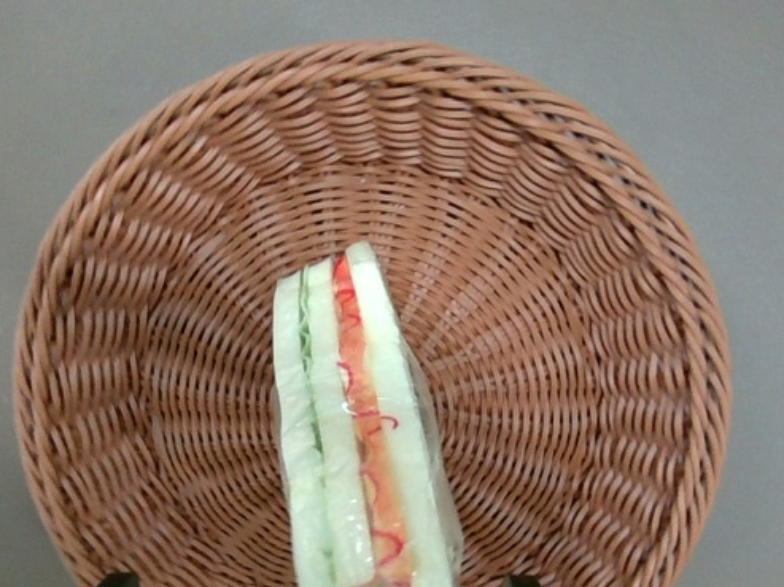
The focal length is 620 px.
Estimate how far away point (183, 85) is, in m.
0.280
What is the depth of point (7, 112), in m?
0.286
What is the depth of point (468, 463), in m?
0.295
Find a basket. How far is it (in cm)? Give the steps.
Position in the image: (554, 295)
Endpoints: (15, 388), (729, 388)
Apparent size = 729 - 15 = 714 px
True size: about 29.1 cm
Depth = focal length * true size / apparent size = 620 * 29.1 / 714 = 25.3 cm
